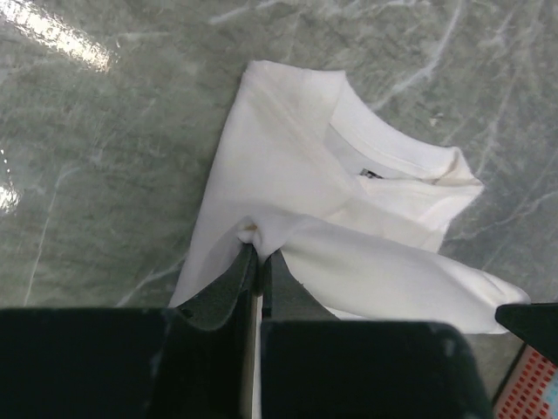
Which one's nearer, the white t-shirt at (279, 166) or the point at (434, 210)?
The white t-shirt at (279, 166)
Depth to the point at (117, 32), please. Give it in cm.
About 16.2 cm
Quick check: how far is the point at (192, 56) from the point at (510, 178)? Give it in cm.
About 35.4 cm
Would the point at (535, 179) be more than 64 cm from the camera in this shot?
No
